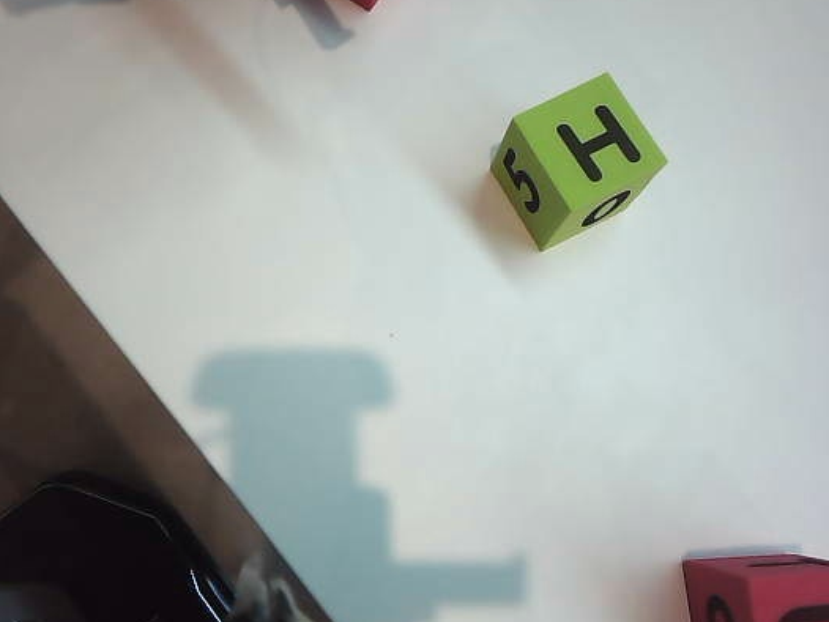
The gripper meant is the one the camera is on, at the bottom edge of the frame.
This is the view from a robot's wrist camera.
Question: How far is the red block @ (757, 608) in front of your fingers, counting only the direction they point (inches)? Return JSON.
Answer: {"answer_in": 4.5}

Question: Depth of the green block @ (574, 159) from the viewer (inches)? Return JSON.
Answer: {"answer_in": 12.4}

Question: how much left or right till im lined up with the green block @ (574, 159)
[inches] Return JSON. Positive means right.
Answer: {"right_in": 4.3}

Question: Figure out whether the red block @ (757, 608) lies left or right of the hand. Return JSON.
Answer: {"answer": "right"}

